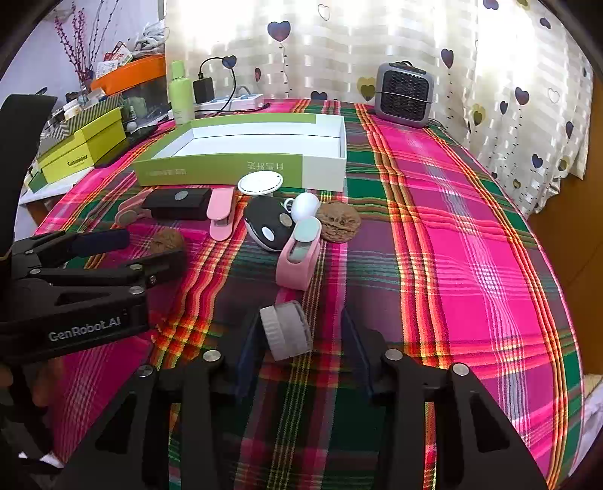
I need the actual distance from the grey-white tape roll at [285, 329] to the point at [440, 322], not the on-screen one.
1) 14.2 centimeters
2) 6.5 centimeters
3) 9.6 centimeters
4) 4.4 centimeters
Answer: 3
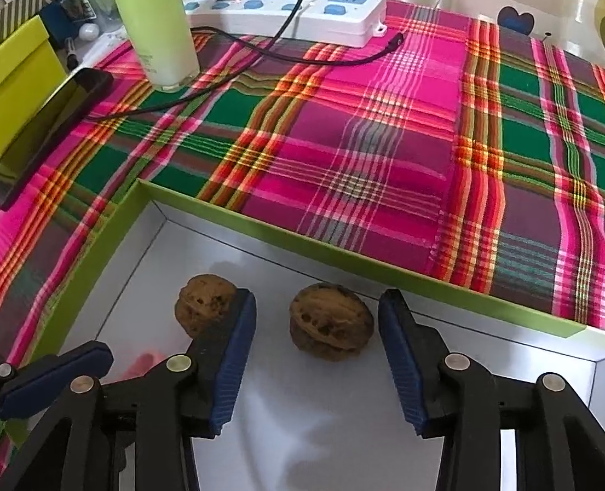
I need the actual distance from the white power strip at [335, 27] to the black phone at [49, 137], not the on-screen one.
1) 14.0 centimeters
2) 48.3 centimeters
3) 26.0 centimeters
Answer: 3
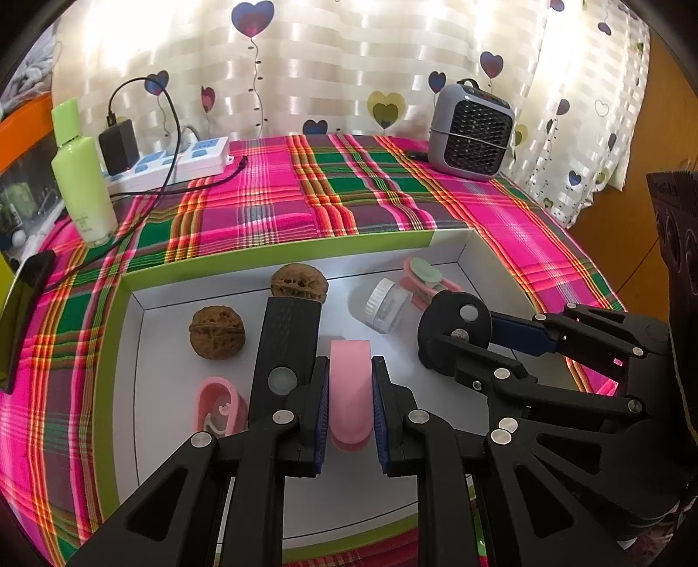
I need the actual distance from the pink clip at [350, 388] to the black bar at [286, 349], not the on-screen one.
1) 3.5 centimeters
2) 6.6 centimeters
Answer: 1
